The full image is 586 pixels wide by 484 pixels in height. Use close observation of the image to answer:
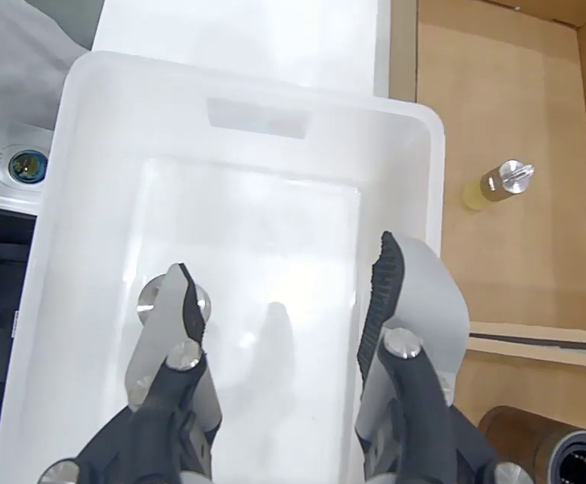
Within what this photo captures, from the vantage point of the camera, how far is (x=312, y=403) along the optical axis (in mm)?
256

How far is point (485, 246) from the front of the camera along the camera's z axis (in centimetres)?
29.4

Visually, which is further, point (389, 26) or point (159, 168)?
point (389, 26)

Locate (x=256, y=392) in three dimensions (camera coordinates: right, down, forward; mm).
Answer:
(-27, 107, 254)

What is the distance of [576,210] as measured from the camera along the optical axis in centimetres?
31.1

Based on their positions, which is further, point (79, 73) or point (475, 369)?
point (475, 369)

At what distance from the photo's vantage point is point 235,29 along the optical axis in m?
0.310

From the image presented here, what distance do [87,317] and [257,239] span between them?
0.419ft

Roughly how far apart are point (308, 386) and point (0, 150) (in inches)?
20.04

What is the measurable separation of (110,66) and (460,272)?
27.2cm

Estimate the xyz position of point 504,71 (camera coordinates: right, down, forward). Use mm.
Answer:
(197, -160, 332)

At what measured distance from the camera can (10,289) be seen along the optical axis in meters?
0.553

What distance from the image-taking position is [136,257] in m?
0.262

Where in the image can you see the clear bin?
(255, 212)

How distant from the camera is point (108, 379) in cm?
24.3

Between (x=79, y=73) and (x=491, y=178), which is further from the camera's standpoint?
(x=491, y=178)

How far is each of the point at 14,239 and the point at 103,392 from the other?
1.436 ft

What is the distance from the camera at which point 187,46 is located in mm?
301
